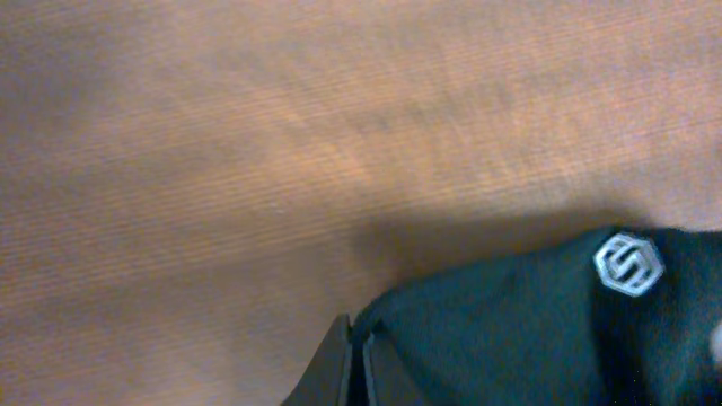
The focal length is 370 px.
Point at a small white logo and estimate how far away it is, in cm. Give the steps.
Location: (624, 263)
Edge pixels: (609, 287), (649, 240)
Span in pixels = √((649 - 609)² + (287 - 240)²) = 62 px
Real span ≈ 1.9 cm
Distance = focal length × real span / span in pixels = 370 × 1.9 / 62 = 11.3 cm
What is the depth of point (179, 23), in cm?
15.0
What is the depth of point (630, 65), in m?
0.141
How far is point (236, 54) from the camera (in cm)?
14.7
